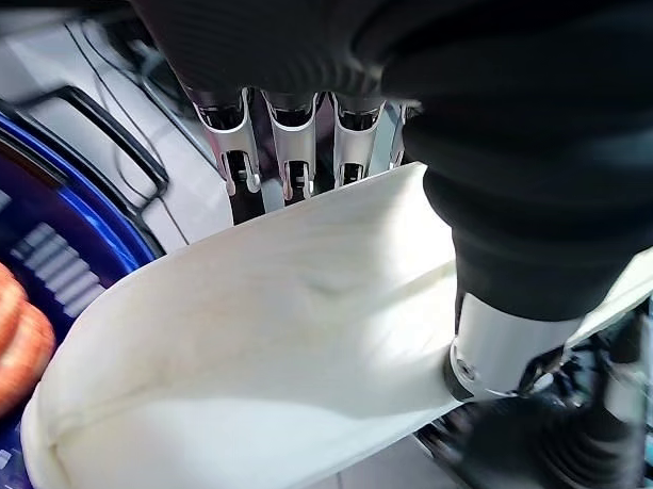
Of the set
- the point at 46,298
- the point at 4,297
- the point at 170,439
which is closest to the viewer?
the point at 170,439

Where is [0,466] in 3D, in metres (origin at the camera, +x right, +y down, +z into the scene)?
(-0.244, 0.165, 0.236)

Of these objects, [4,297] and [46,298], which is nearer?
[4,297]

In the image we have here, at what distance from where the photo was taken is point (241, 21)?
2.67 inches

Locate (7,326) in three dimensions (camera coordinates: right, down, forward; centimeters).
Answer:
(-25.5, 6.6, 26.4)

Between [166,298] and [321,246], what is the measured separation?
6.2 cm

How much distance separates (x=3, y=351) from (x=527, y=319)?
0.366 meters

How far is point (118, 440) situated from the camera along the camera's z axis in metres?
0.108

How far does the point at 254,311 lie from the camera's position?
12.7 cm

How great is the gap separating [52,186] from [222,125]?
265 mm

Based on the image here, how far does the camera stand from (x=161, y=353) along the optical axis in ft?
0.393

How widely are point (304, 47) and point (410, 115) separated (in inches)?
1.02

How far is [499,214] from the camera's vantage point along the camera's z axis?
5.7 centimetres

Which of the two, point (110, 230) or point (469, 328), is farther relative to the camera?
point (110, 230)

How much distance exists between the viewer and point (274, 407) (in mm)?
118

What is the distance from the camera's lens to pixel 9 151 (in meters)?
0.277

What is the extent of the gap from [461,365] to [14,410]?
1.205ft

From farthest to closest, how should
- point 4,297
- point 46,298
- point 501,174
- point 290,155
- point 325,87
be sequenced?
1. point 46,298
2. point 4,297
3. point 290,155
4. point 325,87
5. point 501,174

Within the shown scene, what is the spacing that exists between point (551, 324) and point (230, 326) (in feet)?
0.333

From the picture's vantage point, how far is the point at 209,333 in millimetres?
124

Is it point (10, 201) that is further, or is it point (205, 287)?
point (10, 201)

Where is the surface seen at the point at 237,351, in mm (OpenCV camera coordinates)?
(-34, 40, 124)

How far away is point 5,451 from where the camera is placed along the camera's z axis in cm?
24.6
